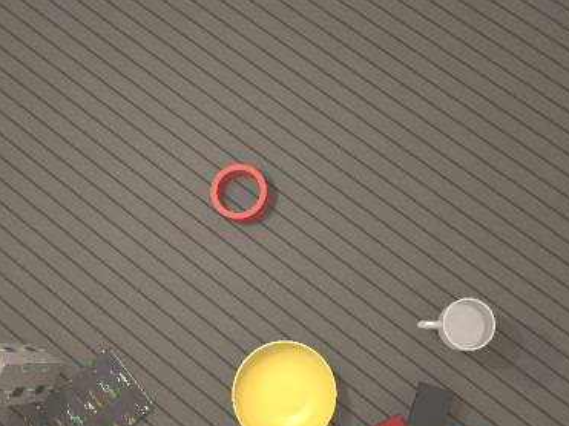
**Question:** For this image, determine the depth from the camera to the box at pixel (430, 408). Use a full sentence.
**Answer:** The image puts the box at pixel (430, 408) at a depth of 44.8 inches.

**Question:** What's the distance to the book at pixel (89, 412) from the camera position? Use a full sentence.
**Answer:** The book at pixel (89, 412) lies at roughly 48.1 inches from the camera.

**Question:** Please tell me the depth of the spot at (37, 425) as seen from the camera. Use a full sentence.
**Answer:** The image puts the spot at (37, 425) at a depth of 48.4 inches.

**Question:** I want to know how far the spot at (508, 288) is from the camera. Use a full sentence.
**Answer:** As far as I can tell, the spot at (508, 288) is 46.9 inches from the camera.

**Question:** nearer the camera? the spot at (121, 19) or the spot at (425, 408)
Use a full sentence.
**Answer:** Depth-wise, of the spot at (121, 19) and the spot at (425, 408), the nearer is the spot at (425, 408).

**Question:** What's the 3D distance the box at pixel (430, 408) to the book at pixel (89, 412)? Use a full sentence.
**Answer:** The distance separating the box at pixel (430, 408) and the book at pixel (89, 412) is roughly 22.3 inches.

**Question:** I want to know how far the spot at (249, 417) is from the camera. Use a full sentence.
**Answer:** The distance between the lens and the spot at (249, 417) is 46.5 inches.

